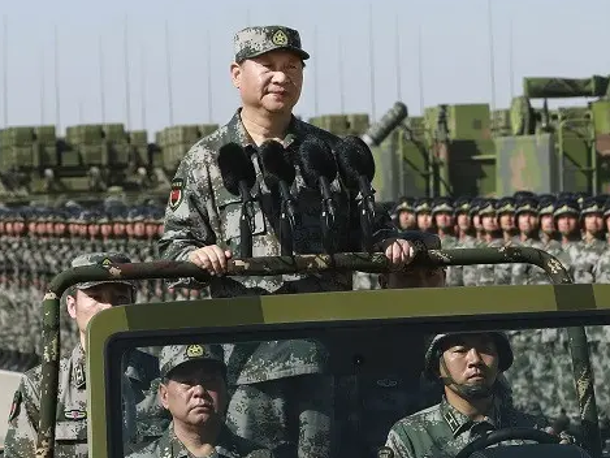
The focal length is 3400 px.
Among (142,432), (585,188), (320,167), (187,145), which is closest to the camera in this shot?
(142,432)

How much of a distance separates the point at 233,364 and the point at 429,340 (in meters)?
0.44

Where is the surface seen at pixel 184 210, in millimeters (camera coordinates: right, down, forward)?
(-329, -51, 9257)

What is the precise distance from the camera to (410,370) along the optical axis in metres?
7.48

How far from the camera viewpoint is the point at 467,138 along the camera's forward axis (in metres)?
43.4

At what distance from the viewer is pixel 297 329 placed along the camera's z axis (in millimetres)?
7437

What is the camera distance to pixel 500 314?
7.58 metres

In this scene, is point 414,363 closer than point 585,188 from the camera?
Yes

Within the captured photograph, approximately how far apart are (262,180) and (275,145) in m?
0.26

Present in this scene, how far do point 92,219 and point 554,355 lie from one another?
27419mm

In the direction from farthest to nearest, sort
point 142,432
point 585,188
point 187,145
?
point 187,145
point 585,188
point 142,432

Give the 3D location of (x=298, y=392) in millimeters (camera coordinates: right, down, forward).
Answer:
(-14, 359, 7474)

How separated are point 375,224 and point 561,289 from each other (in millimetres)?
1468

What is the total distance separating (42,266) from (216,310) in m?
28.4

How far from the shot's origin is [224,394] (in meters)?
7.51

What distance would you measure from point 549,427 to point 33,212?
29.9m

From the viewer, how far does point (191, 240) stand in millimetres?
9153

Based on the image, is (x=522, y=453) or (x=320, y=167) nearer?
(x=522, y=453)

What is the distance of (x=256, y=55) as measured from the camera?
9171 mm

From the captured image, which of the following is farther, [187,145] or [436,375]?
[187,145]

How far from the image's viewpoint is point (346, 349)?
7441mm

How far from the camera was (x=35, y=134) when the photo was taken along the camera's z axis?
58.9m

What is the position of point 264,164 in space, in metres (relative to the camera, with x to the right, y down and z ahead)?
(-0.11, -0.17, 8.87)
